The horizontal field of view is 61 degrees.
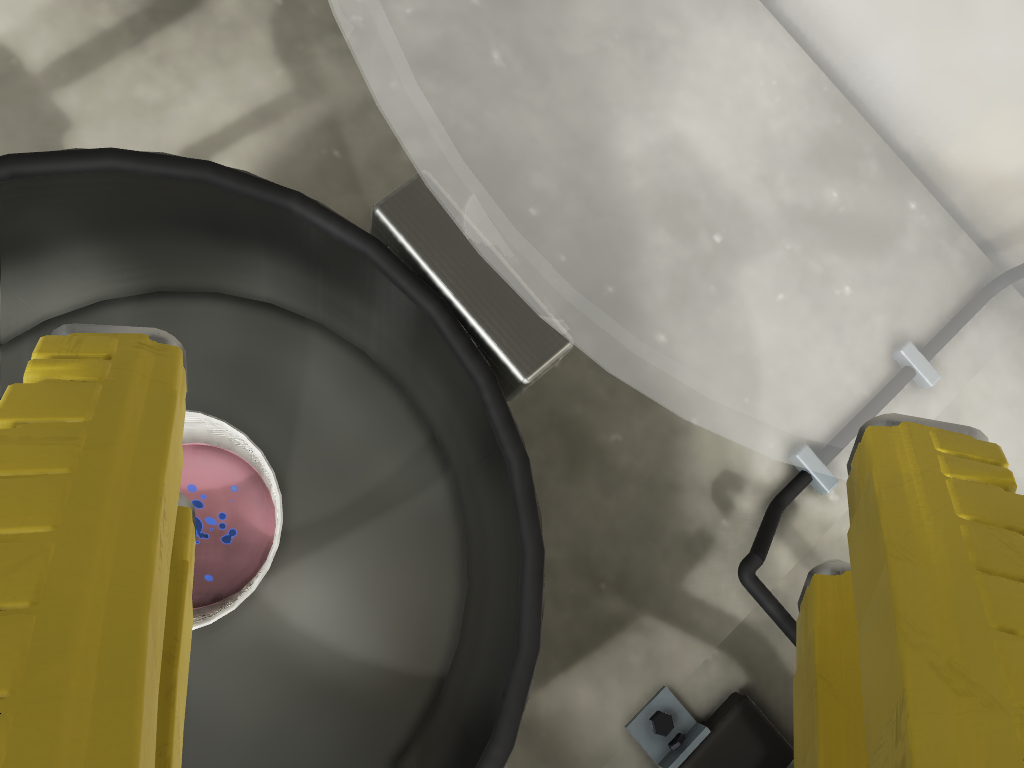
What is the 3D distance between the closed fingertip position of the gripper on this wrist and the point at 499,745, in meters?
0.15

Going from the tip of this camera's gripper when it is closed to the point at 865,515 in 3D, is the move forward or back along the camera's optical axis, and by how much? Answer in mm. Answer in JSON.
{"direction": "back", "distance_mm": 25}

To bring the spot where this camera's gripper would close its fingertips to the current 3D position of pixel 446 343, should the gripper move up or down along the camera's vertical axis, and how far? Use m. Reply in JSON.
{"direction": "up", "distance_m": 0.031}

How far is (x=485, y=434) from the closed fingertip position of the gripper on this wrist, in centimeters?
15.9

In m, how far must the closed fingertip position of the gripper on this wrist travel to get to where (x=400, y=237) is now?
0.16

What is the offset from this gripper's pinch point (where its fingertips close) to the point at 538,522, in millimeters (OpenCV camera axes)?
(8, 27, 133)

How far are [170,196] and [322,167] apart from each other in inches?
6.22

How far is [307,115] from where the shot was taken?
45.3 cm

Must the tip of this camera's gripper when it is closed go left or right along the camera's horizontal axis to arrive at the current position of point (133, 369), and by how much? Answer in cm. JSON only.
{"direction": "left", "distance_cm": 5.3}

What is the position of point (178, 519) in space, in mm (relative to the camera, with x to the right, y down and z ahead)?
(-55, 22, 142)

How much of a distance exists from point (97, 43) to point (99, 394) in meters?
0.40

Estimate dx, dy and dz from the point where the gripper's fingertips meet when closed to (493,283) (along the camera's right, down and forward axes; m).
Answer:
(-0.007, -0.051, 0.144)

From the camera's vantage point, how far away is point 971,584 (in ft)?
0.33

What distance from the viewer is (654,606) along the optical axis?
43.6 centimetres

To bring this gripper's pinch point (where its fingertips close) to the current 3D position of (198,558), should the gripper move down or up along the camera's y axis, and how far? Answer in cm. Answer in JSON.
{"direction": "down", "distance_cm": 5.3}

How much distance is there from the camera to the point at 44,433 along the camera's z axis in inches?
4.07

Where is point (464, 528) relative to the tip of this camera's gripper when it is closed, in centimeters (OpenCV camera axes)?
(-2.3, 5.0, 26.0)

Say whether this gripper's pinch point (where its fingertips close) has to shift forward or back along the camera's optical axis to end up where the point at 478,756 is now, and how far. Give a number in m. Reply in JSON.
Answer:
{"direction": "forward", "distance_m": 0.127}

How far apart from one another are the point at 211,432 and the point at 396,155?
192 millimetres

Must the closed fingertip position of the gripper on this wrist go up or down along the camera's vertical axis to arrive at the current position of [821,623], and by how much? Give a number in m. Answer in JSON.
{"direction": "down", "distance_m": 0.021}
